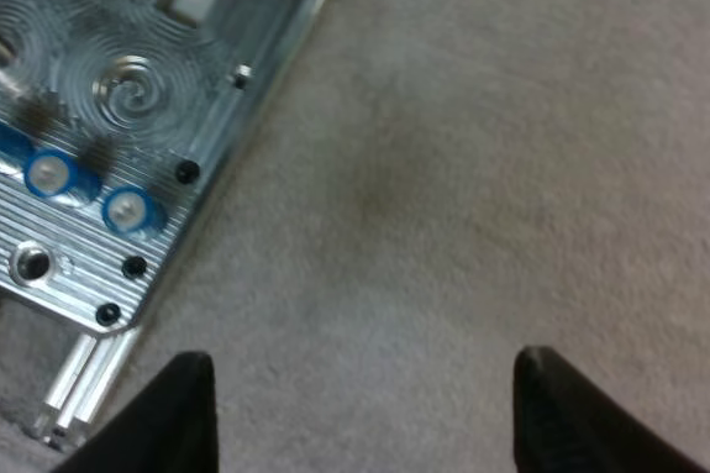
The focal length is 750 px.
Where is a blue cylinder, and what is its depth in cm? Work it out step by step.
Location: (56, 177)
Endpoints: (55, 202), (70, 156)
Span in pixels = √((70 - 55)² + (202 - 156)²) = 48 px
True span ≈ 1.7 cm
Depth = focal length · true span / span in pixels = 750 · 1.7 / 48 = 26.6 cm
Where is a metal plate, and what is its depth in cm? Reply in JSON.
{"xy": [77, 10], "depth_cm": 32.2}
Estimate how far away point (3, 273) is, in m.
0.31
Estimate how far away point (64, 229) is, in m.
0.32
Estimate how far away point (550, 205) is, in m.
0.40
